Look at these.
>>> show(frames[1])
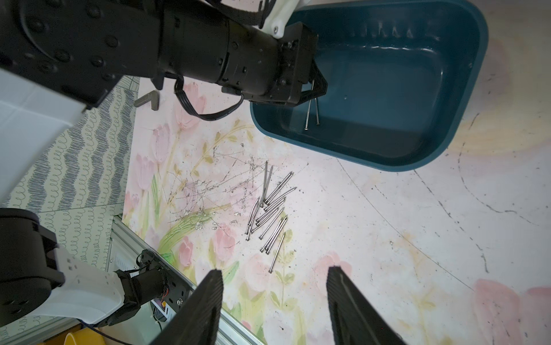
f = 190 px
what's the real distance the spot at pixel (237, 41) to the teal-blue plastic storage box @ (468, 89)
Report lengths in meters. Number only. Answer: 0.208
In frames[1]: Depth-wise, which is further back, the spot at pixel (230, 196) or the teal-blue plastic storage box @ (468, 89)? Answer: spot at pixel (230, 196)
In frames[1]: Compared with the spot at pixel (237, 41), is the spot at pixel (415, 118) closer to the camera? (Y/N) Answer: N
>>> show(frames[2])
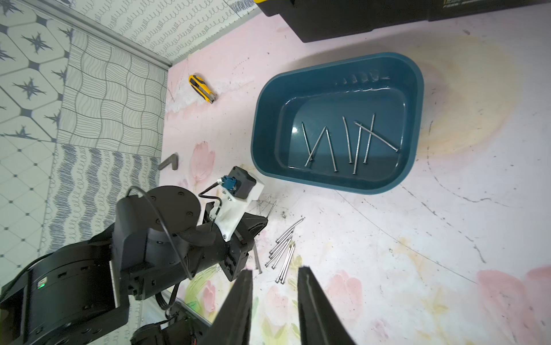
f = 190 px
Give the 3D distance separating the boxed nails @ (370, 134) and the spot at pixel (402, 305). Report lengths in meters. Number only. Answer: 0.223
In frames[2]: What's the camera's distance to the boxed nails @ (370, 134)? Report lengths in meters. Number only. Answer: 0.293
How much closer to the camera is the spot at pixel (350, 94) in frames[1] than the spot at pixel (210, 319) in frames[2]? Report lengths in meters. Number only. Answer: 0.192
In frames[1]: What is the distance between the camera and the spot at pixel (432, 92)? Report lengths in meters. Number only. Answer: 0.235
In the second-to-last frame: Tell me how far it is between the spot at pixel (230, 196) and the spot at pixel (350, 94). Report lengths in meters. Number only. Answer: 0.279
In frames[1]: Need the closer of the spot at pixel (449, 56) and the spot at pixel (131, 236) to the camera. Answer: spot at pixel (449, 56)
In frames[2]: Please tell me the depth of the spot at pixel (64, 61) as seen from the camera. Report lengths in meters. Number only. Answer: 0.540
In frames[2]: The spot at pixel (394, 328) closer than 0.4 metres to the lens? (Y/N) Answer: Y
